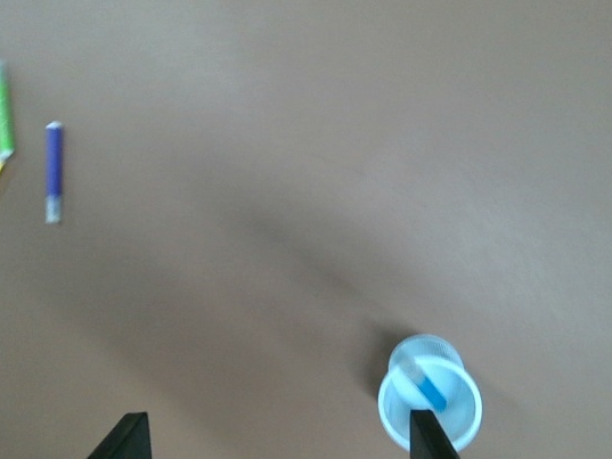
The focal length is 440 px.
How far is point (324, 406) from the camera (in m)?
0.51
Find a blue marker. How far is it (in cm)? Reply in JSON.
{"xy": [54, 130], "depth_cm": 58.3}
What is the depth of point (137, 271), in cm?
57.0
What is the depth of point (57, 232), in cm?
59.9
